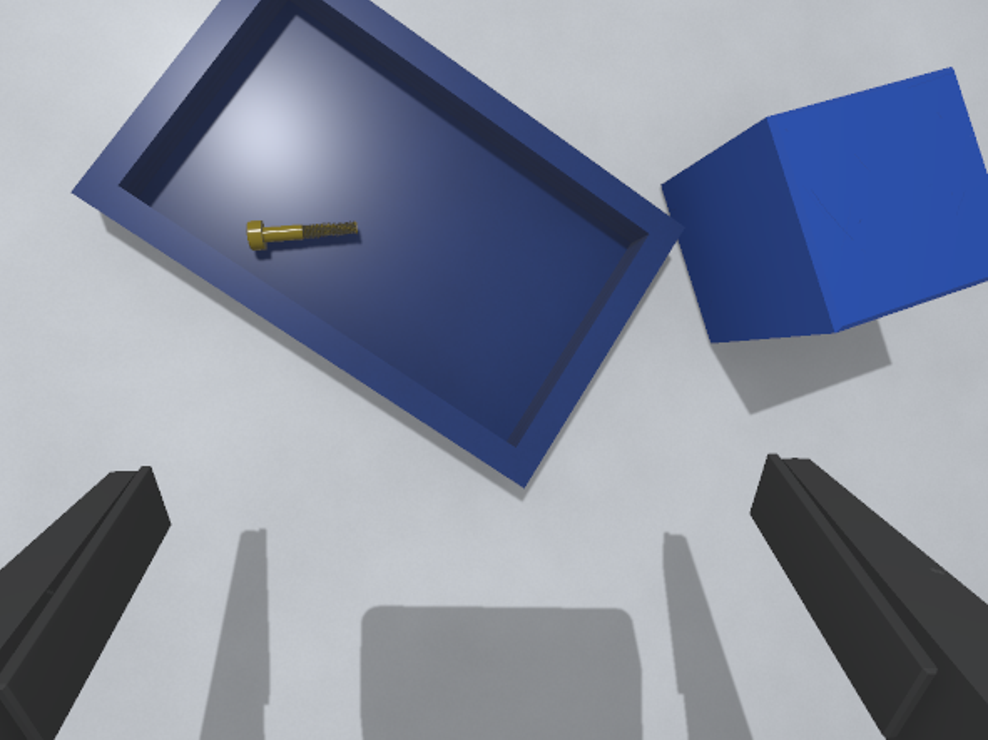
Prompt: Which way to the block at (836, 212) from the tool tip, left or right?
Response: right

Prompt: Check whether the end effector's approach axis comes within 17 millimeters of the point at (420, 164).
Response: nope

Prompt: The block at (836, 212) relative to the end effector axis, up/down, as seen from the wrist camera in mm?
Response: 35 up

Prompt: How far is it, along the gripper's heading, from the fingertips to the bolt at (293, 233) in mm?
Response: 68

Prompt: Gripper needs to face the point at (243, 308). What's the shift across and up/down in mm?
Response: 57 left, 4 up

